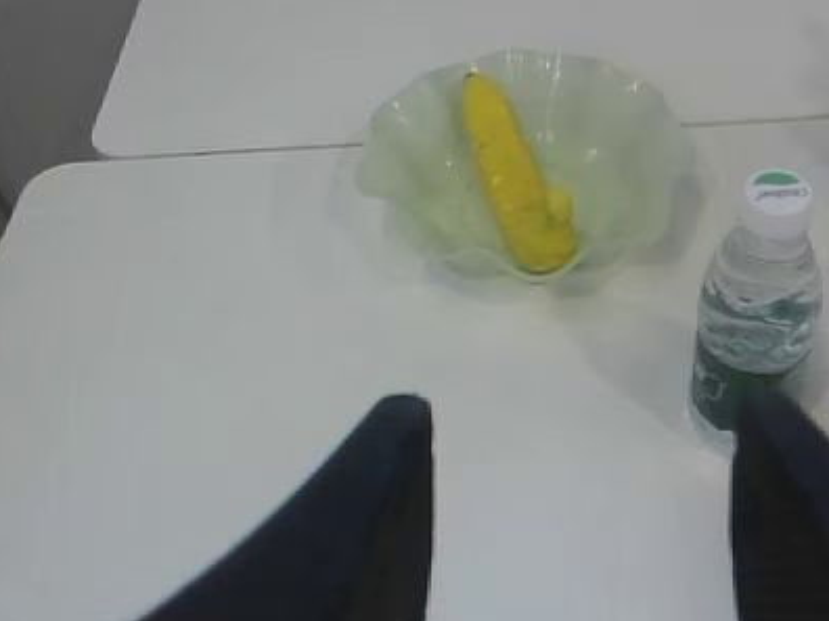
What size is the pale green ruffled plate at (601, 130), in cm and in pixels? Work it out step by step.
Actual size ≈ 20.8 cm
Opposite edges: (365, 148), (679, 181)
Size in pixels = √((679 − 365)² + (181 − 148)²) = 316 px
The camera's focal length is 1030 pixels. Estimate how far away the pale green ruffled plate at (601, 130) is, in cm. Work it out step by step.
Distance from the camera = focal length × actual size ÷ size in pixels = 1030 × 20.8 ÷ 316 = 67.8 cm
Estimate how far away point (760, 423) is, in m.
0.11
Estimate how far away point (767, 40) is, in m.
0.85
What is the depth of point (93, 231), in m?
0.69
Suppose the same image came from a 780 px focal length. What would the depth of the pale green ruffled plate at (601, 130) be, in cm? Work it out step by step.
Distance from the camera = focal length × actual size ÷ size in pixels = 780 × 20.8 ÷ 316 = 51.3 cm
